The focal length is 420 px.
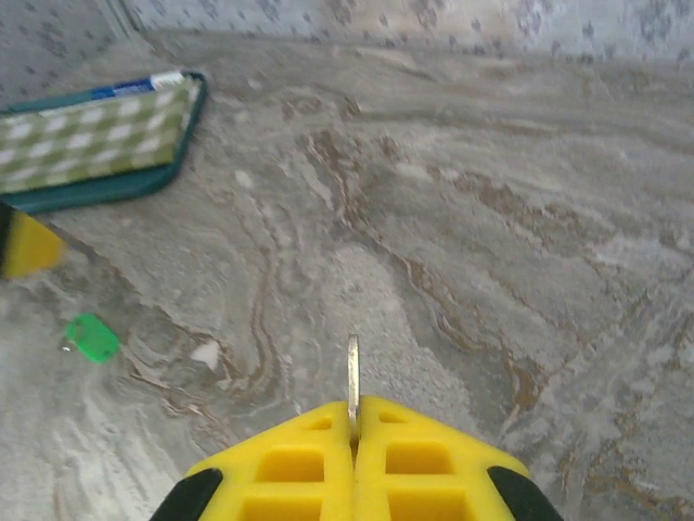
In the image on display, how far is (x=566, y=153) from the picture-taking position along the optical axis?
0.35m

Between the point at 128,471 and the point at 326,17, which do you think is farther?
the point at 326,17

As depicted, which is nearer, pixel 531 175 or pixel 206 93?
pixel 531 175

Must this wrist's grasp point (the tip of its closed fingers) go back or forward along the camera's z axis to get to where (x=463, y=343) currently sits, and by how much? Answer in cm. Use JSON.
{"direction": "forward", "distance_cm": 16.4}

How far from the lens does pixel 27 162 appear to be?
46.9 cm

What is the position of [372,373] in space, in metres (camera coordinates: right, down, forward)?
(0.014, 0.068, 0.255)

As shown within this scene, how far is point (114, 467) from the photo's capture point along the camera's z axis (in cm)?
24.5

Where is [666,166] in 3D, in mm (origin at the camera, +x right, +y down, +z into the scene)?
(241, -72, 318)

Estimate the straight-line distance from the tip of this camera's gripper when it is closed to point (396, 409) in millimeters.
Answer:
14

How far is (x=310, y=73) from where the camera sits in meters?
0.51

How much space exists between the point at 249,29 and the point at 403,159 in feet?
1.35

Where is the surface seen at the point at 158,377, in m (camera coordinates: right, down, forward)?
(-0.125, 0.077, 0.278)

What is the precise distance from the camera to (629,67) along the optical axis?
0.41 m

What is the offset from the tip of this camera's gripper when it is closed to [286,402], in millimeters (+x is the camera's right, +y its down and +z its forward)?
(-38, 49, 160)

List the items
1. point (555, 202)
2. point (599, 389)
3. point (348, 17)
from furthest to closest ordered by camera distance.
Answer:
point (348, 17) > point (555, 202) > point (599, 389)

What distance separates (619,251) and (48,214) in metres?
0.50

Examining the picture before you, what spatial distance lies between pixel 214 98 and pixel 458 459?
52.8cm

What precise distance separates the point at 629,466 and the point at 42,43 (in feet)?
2.85

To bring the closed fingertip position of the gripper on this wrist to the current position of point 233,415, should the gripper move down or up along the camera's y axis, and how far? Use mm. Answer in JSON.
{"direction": "down", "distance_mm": 57}

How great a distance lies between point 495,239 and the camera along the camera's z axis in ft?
0.99

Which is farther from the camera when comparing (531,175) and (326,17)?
(326,17)

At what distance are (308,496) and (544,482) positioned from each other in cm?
19.3

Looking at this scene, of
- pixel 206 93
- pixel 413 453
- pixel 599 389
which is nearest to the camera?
pixel 413 453

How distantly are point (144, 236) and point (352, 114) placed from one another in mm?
233

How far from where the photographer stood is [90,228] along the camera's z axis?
15.34 inches

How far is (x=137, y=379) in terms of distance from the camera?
11.03 inches

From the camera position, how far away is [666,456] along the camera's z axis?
203 mm
